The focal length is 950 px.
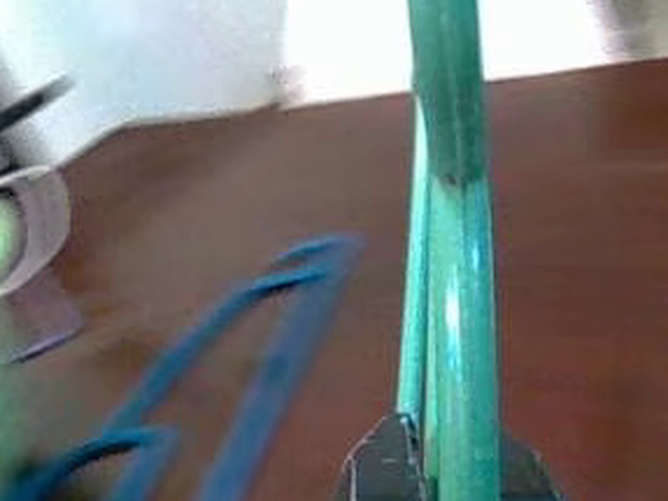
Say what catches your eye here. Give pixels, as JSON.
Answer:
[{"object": "thin teal plastic hanger", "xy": [438, 187]}]

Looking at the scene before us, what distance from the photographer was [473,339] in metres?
0.067

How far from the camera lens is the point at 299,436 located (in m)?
0.300

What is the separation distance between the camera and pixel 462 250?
6.8 centimetres

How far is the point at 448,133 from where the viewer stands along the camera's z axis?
6.8 cm

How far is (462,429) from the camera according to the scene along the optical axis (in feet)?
0.220

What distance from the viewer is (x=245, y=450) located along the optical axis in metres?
0.304

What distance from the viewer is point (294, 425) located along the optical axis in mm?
307

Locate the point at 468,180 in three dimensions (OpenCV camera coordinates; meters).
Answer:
(0.010, -0.005, 0.069)

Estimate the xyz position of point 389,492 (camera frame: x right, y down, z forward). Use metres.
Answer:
(0.005, 0.022, 0.082)

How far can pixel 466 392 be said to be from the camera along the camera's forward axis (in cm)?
6.7
